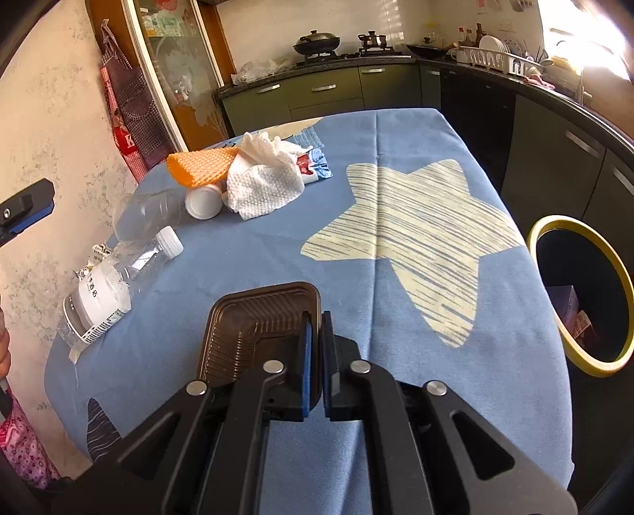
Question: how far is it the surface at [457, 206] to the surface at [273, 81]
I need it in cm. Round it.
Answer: 145

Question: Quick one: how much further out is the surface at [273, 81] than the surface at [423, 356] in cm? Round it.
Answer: 104

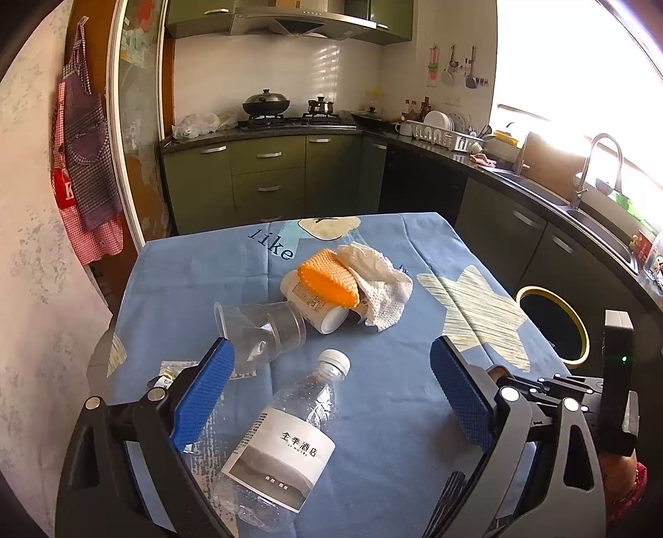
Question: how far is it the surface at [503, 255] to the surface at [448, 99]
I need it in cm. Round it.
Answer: 123

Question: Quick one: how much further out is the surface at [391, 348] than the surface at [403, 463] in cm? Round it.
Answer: 11

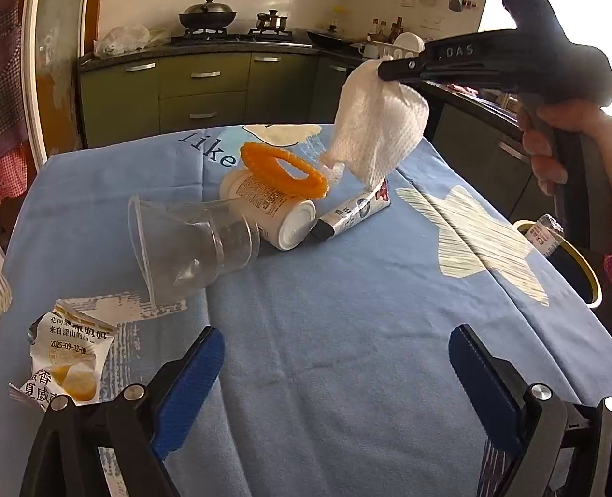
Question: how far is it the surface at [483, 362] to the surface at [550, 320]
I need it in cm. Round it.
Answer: 24

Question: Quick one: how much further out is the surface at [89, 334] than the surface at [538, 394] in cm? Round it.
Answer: 9

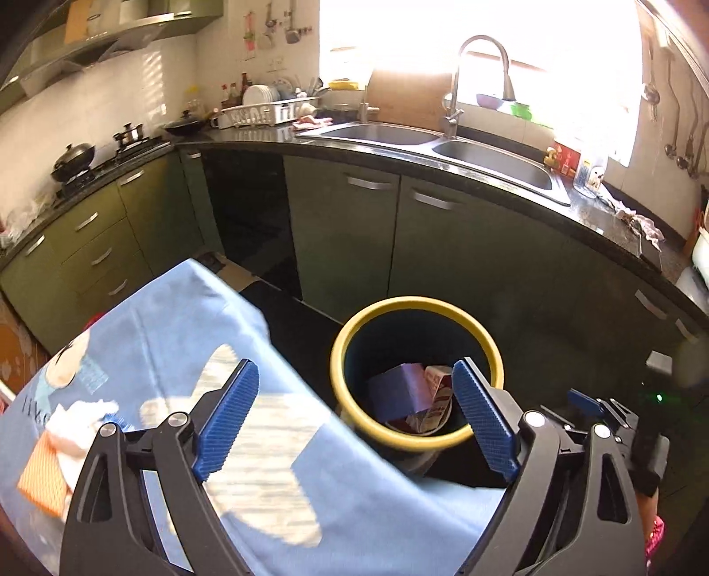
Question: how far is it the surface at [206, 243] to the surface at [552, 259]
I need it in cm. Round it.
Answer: 172

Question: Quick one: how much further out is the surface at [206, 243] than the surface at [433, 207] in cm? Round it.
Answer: 94

